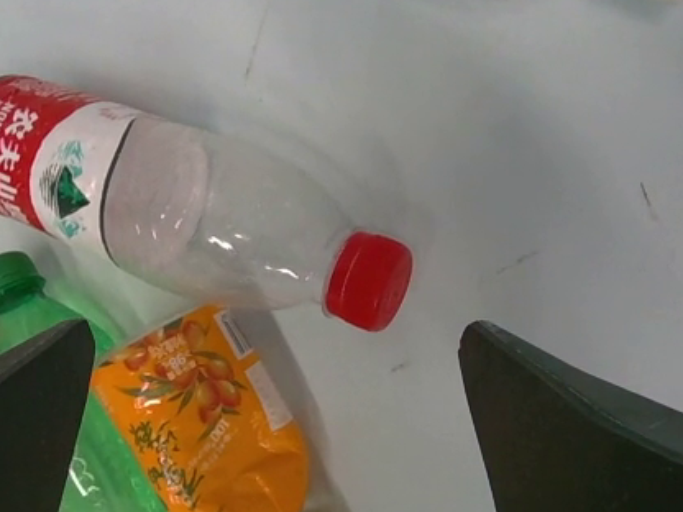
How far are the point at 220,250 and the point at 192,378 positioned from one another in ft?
0.155

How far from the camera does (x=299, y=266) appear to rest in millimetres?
211

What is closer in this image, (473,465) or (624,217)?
(624,217)

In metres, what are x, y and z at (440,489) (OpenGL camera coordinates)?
(0.037, -0.088, -0.244)

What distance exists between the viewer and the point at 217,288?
22.2 cm

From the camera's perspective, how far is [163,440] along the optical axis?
21.6 cm

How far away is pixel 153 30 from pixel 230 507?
20.0 cm

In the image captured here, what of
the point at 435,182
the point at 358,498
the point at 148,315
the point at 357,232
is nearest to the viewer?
the point at 357,232

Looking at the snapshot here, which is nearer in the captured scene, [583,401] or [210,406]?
[583,401]

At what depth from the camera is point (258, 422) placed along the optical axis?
235mm

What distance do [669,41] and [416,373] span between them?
0.136 meters

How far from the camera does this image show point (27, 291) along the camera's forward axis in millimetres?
274

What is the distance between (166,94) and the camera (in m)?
0.275

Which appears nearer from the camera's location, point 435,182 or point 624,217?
point 624,217

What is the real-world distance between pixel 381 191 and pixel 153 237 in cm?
8.5

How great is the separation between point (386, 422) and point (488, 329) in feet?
0.403

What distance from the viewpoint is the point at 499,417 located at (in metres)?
0.126

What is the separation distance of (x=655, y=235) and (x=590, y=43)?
6.4 centimetres

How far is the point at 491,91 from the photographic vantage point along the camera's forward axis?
223 mm

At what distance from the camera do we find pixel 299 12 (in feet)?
0.811

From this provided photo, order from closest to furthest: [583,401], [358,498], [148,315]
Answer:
[583,401]
[358,498]
[148,315]

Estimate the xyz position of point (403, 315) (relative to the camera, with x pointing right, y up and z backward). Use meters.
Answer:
(0.022, -0.022, -0.243)

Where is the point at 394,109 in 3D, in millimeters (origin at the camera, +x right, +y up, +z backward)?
(19, 53, -237)
